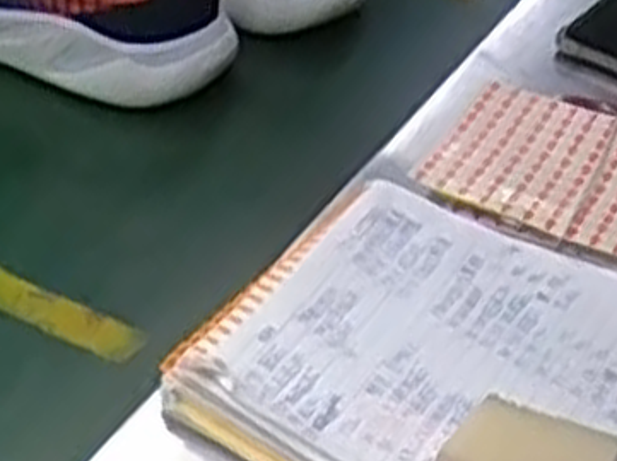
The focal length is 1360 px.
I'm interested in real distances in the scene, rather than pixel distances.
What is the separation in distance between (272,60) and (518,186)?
201mm

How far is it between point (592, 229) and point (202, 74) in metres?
0.216

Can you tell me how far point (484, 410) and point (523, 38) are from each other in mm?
277

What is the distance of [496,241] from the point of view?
0.561m

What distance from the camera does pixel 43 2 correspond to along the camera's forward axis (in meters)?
0.662

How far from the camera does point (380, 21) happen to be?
776 millimetres

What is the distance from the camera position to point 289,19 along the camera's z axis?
2.371 ft

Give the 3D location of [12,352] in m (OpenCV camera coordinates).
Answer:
(-0.118, 0.049, 0.546)

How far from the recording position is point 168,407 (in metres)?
0.487

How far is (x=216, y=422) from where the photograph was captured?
479 mm

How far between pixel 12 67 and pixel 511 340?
31.4 centimetres

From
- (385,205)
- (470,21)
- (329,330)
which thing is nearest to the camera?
(329,330)

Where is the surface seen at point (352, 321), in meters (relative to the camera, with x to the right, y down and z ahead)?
(0.017, 0.035, 0.520)

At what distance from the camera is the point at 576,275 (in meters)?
0.542

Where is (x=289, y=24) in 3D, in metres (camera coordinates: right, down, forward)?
(-0.010, -0.109, 0.725)

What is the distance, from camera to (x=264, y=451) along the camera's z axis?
0.471 m

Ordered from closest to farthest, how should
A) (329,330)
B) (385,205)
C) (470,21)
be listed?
1. (329,330)
2. (385,205)
3. (470,21)

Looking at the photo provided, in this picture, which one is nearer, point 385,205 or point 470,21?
point 385,205

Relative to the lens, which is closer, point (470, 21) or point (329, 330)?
point (329, 330)

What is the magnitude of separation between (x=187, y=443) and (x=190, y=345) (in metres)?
0.037

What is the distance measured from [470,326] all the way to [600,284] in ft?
0.192

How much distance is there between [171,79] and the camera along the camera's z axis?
26.32 inches
